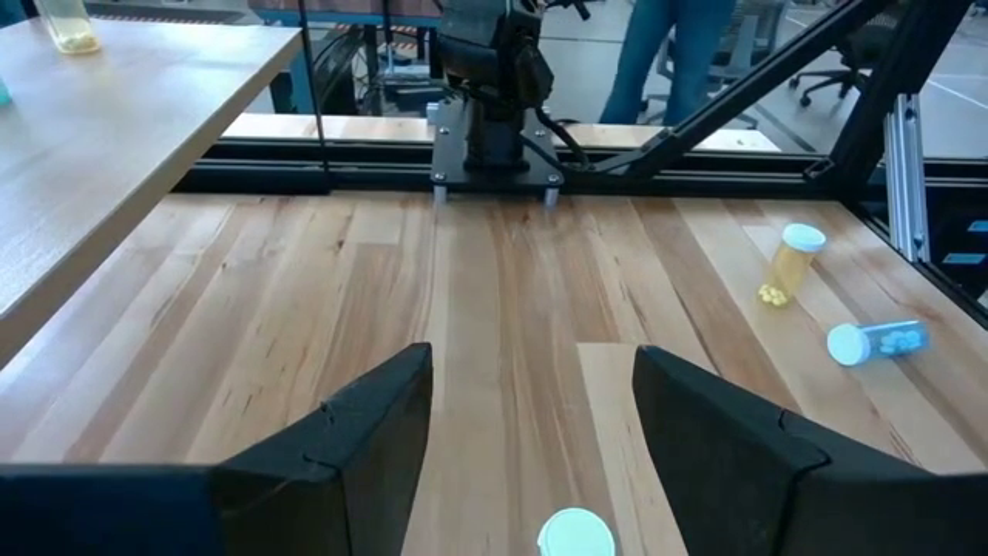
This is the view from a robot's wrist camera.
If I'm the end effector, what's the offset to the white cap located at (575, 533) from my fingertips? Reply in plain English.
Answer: My fingers reach the white cap located at (575, 533) once I move 1.8cm right, 9.3cm down and 4.3cm forward.
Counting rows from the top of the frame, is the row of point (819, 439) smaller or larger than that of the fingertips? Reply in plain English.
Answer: The row number is larger for point (819, 439).
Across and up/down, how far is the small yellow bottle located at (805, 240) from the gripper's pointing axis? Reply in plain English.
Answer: Aligning the claw with the small yellow bottle located at (805, 240) in the tool frame takes 20.2cm right and 3.4cm down.
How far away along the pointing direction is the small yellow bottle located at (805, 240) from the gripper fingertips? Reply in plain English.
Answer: The approach-axis offset between the TCP and the small yellow bottle located at (805, 240) is 23.8cm.
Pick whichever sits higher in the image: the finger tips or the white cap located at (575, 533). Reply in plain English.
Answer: In the image, the finger tips appear higher than the white cap located at (575, 533).
